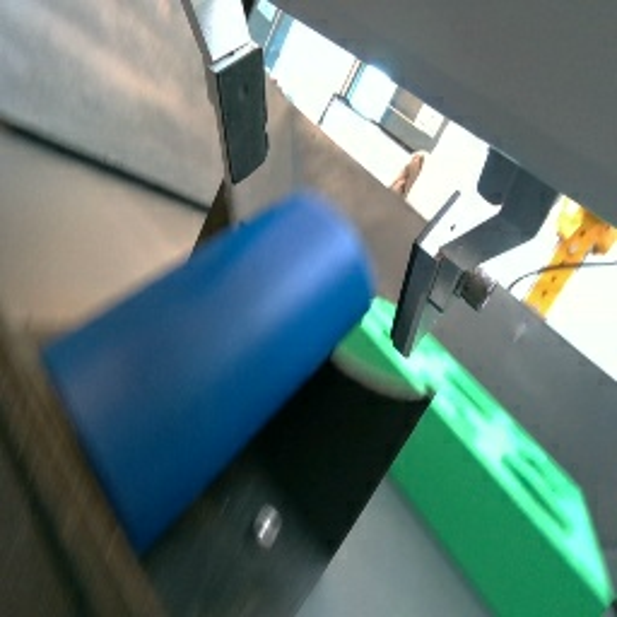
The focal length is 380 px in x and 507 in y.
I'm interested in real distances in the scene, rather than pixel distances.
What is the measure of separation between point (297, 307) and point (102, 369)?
56mm

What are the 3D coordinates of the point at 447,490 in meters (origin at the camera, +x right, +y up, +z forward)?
(0.091, -0.085, 0.233)

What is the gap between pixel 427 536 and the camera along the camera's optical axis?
9.15 inches

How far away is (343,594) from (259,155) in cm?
14.5

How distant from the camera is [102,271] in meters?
0.21

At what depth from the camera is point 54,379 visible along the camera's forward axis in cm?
9.0

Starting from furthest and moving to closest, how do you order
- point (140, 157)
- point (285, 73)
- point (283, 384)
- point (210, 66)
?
point (285, 73), point (140, 157), point (210, 66), point (283, 384)

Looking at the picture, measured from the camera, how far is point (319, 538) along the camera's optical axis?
0.15 m

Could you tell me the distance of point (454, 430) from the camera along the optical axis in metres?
0.23

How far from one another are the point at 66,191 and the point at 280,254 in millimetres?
199

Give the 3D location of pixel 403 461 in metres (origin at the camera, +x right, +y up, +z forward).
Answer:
(0.068, -0.077, 0.250)

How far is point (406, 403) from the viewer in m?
0.14

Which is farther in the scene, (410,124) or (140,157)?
(410,124)

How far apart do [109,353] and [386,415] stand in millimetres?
96

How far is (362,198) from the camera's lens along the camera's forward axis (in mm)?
614

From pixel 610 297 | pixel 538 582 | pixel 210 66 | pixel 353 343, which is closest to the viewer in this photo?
pixel 210 66

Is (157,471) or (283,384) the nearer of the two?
(157,471)

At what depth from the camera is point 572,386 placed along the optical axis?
1.569 feet

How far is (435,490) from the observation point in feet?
0.78

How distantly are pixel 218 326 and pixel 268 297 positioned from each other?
1.8 cm

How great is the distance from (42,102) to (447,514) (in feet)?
1.15

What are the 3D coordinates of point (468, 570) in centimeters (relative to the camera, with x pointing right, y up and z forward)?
(10.0, -11.7, 22.3)

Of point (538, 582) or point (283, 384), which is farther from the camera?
point (538, 582)
